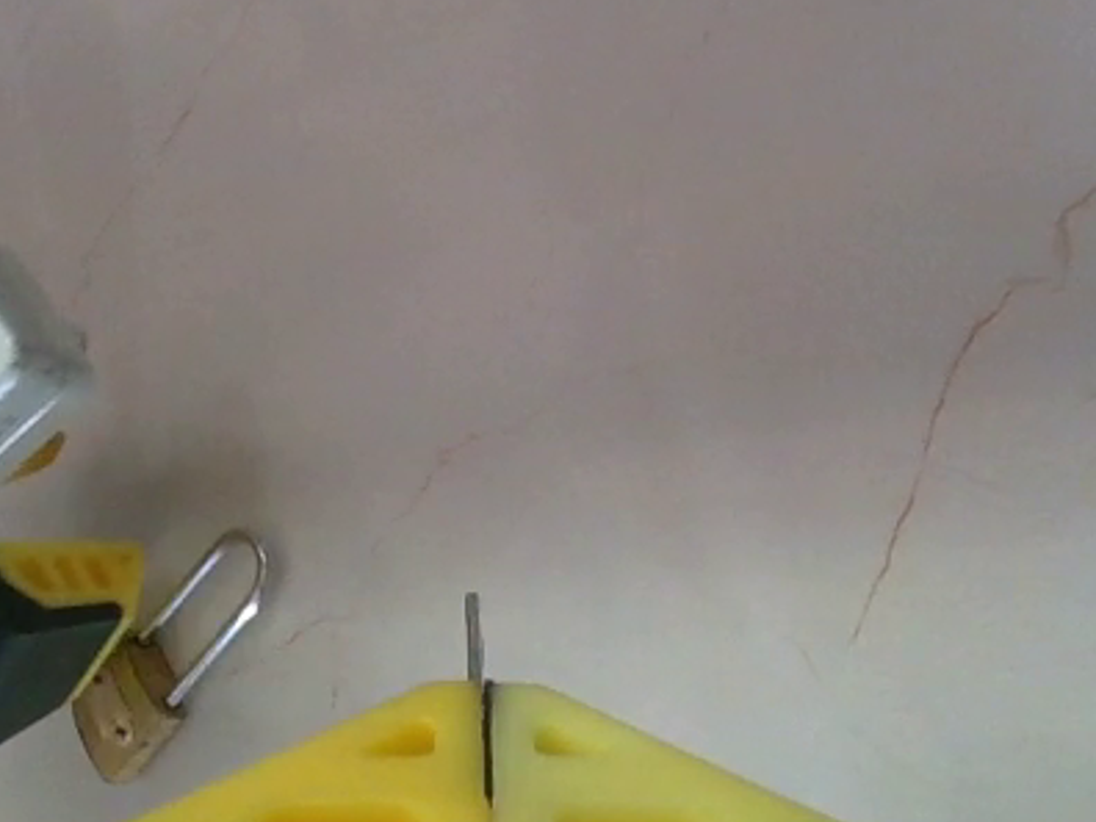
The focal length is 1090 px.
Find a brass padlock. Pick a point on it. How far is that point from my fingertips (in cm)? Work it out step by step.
Where the fingertips would meet: at (491, 742), depth ~ 9.4 cm
Brass padlock: at (134, 698), depth ~ 28.0 cm
Forward = object depth - fingertip depth = 28.0 - 9.4 = 18.6 cm
Right of the fingertips ~ -9.0 cm
Down from the fingertips ~ 5.5 cm
Total distance = sqrt(forward**2 + right**2 + down**2) = sqrt(18.6**2 + (-9.0)**2 + 5.5**2) = 21.4 cm
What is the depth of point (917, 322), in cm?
21.0
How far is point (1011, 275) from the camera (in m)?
0.203
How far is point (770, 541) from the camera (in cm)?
21.3
